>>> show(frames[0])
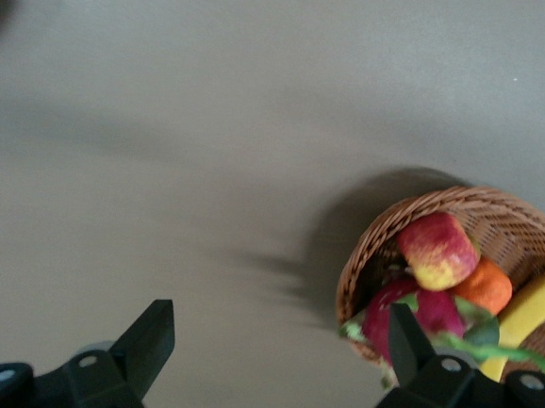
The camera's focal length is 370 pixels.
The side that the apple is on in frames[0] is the right.
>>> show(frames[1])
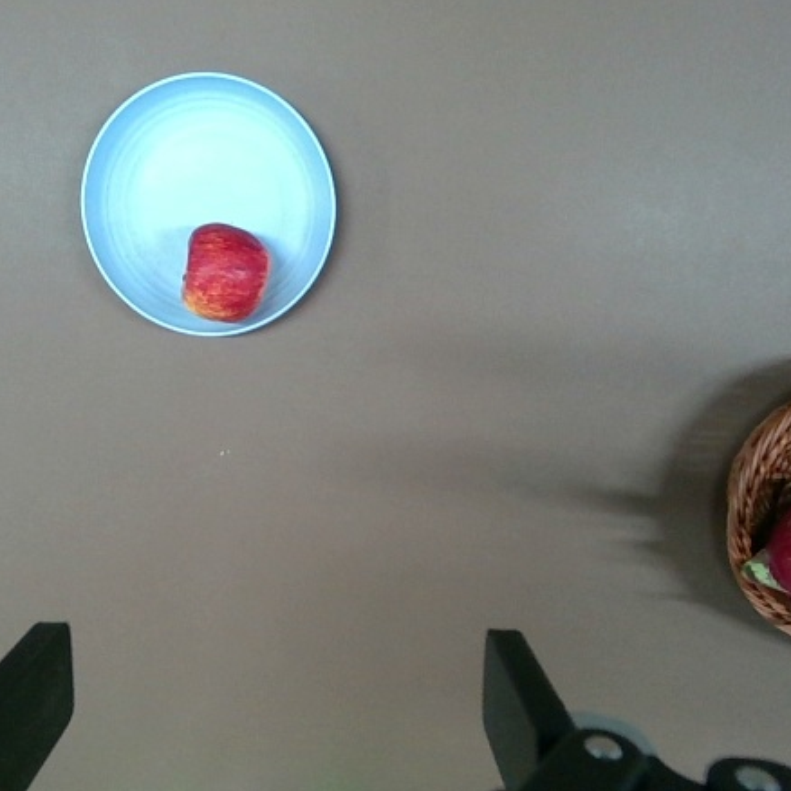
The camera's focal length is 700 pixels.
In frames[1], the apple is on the left.
